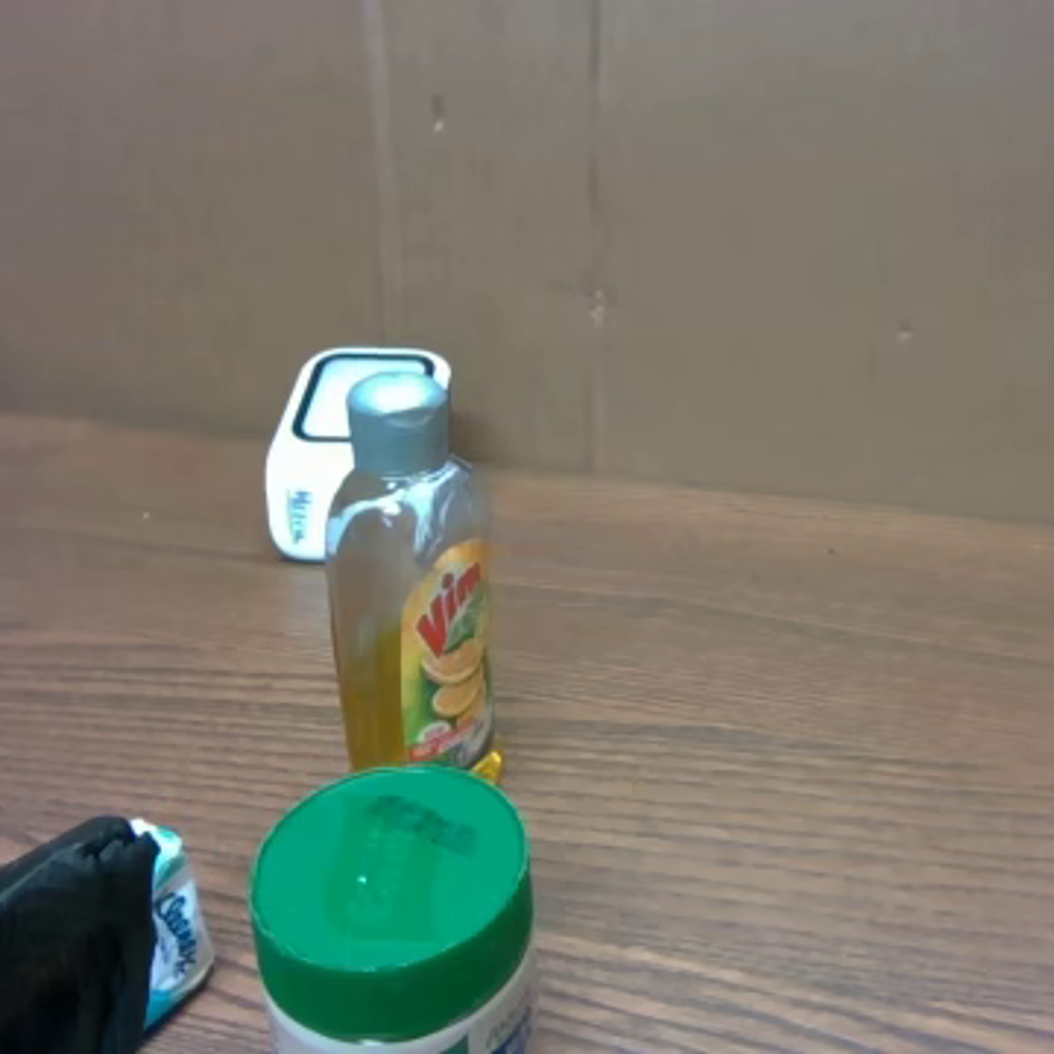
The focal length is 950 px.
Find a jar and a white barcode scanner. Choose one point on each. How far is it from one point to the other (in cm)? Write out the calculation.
Jar: at (387, 891), depth ≈ 21.3 cm
White barcode scanner: at (311, 452), depth ≈ 51.2 cm
Difference across the image ≈ 17.3 cm
Depth difference = 51.2 − 21.3 = 29.9 cm
Total distance = √(difference across the image² + depth difference²) = √(17.3² + 29.9²) = 34.5 cm
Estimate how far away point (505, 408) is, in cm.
65.3
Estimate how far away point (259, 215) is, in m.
0.63
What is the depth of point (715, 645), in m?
0.47
